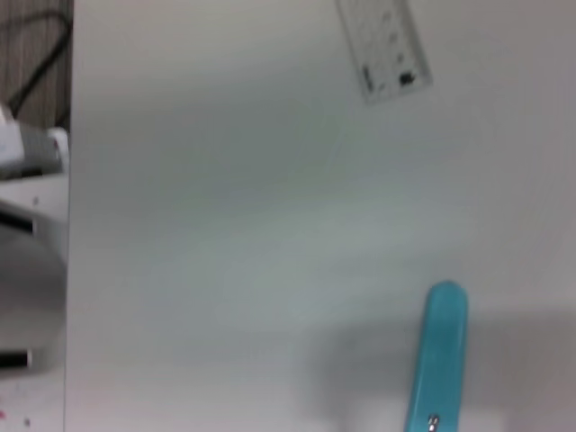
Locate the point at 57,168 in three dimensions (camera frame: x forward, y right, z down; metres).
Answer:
(0.958, -0.413, -0.085)

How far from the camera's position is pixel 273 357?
214mm

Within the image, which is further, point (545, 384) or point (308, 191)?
point (308, 191)

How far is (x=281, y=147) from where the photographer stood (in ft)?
0.761

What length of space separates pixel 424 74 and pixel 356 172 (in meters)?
0.050

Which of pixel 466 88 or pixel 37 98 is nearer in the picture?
pixel 466 88

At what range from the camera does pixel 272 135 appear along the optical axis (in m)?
0.234

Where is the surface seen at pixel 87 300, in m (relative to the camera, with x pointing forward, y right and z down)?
(0.232, -0.087, 0.035)

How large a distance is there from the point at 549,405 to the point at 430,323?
49 mm

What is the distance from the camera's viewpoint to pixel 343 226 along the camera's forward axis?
220mm

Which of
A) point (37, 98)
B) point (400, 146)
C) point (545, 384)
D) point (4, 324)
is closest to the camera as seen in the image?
point (545, 384)

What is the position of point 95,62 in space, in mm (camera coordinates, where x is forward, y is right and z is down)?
(257, -93, -72)

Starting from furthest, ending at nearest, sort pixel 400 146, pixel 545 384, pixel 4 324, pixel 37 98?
pixel 37 98, pixel 4 324, pixel 400 146, pixel 545 384

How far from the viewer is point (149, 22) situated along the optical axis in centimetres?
25.7

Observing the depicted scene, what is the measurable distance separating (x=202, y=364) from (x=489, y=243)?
0.121 meters

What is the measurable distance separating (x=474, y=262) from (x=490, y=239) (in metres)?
0.011

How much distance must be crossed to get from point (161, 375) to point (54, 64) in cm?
138.0

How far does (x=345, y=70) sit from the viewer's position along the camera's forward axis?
235 mm

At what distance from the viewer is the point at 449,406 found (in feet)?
0.637

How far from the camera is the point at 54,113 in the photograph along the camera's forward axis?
53.32 inches

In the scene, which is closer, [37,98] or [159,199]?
[159,199]

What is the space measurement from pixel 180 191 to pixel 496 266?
13.2 cm

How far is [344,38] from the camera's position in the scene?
23.8 cm
